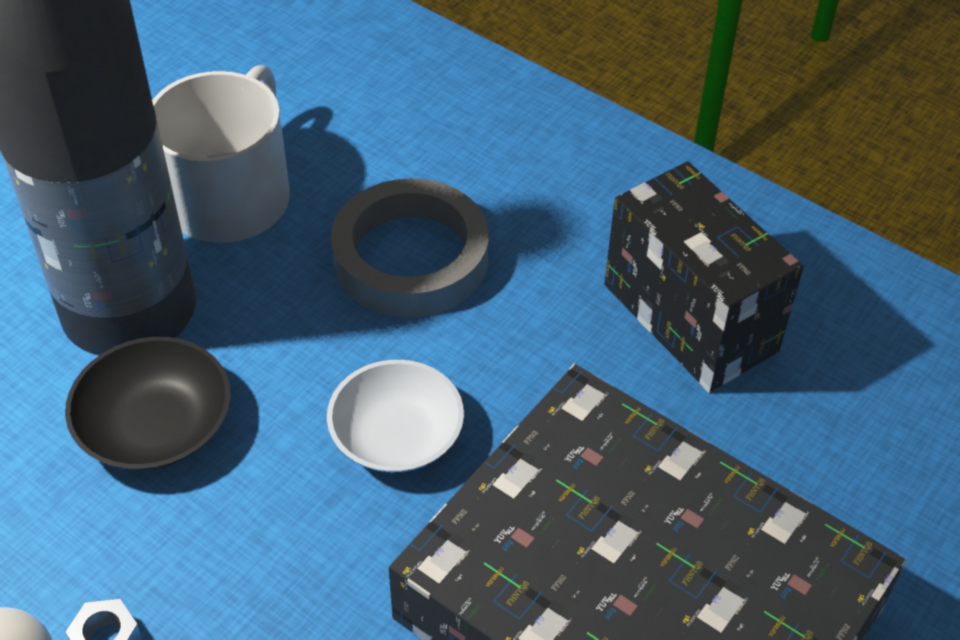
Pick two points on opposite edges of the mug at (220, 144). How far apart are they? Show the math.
True size: about 11.5 cm
Edge pixels: (211, 72), (233, 241)
Size in the image = sqrt((233 - 211)^2 + (241 - 72)^2) = 170 px
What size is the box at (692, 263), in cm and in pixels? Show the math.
True size: about 14.2 cm
Edge pixels: (624, 193), (778, 352)
Size in the image = sqrt((778 - 624)^2 + (352 - 193)^2) = 221 px
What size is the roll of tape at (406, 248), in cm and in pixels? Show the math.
True size: about 10.1 cm
Edge pixels: (332, 248), (487, 248)
Size in the image = 487 - 332 = 155 px
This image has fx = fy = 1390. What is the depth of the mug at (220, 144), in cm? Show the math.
Distance from the camera = focal length * true size / size in the image = 1390 * 11.5 / 170 = 94.0 cm
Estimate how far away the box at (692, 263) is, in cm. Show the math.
Distance from the camera = focal length * true size / size in the image = 1390 * 14.2 / 221 = 89.3 cm
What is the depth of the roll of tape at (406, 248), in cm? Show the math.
Distance from the camera = focal length * true size / size in the image = 1390 * 10.1 / 155 = 90.6 cm
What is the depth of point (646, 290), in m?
0.875
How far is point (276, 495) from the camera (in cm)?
81.5
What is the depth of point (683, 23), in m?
2.108
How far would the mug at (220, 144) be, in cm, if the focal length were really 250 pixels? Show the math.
Distance from the camera = focal length * true size / size in the image = 250 * 11.5 / 170 = 16.9 cm
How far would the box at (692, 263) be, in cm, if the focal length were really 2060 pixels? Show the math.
Distance from the camera = focal length * true size / size in the image = 2060 * 14.2 / 221 = 132.4 cm
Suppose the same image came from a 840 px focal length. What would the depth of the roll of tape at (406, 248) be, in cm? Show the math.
Distance from the camera = focal length * true size / size in the image = 840 * 10.1 / 155 = 54.7 cm
